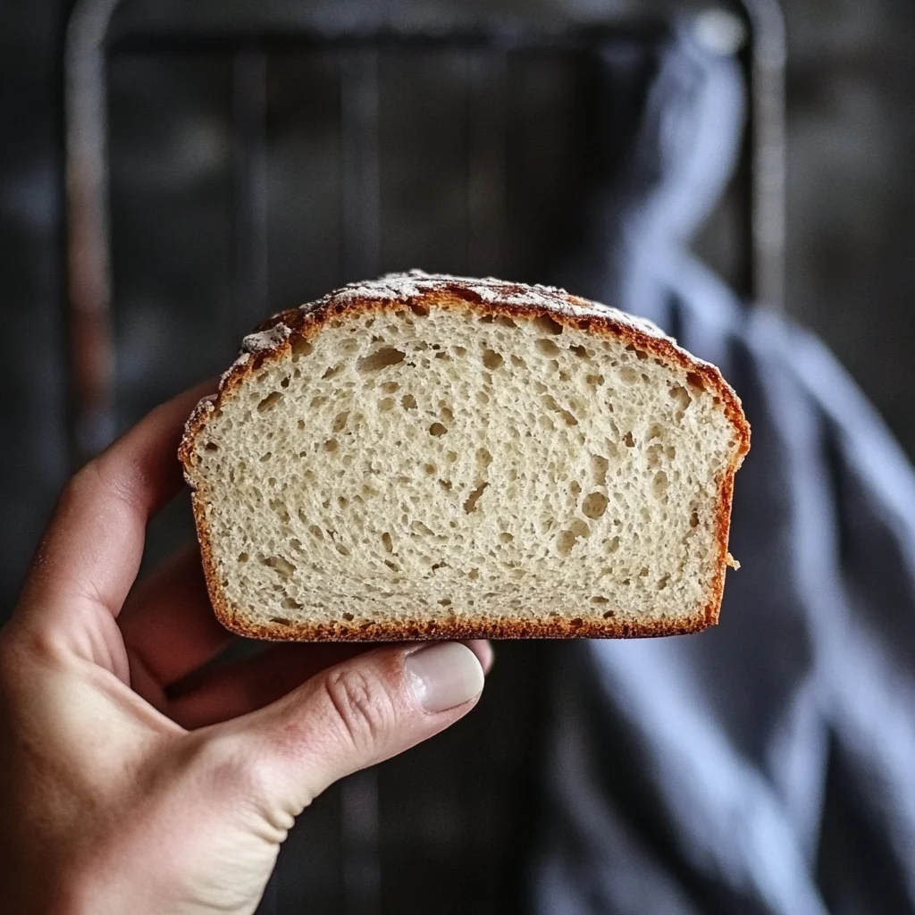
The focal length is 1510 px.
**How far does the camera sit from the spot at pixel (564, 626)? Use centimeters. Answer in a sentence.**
The spot at pixel (564, 626) is at a depth of 31.1 cm.

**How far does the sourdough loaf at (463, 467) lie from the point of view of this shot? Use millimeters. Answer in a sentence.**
In this image, the depth of the sourdough loaf at (463, 467) is roughly 301 mm.

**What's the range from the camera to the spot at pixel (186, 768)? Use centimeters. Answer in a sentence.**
The distance from the camera to the spot at pixel (186, 768) is 27.9 cm.

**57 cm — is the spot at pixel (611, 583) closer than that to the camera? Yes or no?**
Yes

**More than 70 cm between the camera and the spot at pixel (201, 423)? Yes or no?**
No

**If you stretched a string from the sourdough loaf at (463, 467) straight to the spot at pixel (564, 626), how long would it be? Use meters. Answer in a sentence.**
Measured in 3D, the distance from the sourdough loaf at (463, 467) to the spot at pixel (564, 626) is 0.040 m.

